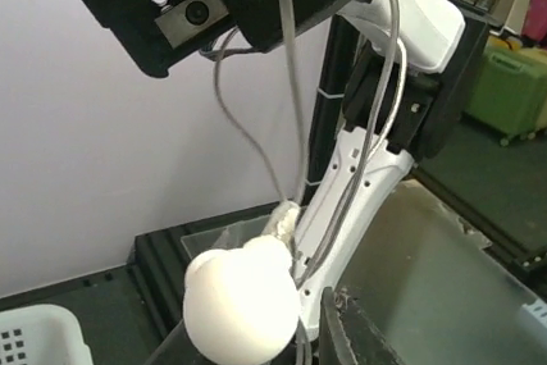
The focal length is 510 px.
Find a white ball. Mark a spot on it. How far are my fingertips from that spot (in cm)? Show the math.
Where the fingertips would meet: pixel (279, 321), depth ≈ 9.6 cm
White ball: pixel (241, 300), depth ≈ 7.2 cm
Forward = object depth − fingertip depth = 7.2 − 9.6 = -2.4 cm
Right of the fingertips ≈ -0.6 cm
Down from the fingertips ≈ -1.1 cm
Distance = √(forward² + right² + down²) = √((-2.4)² + (-0.6)² + (-1.1)²) = 2.7 cm
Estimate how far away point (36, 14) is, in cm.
52.8
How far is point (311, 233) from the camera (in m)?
0.450
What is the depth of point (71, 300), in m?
0.631
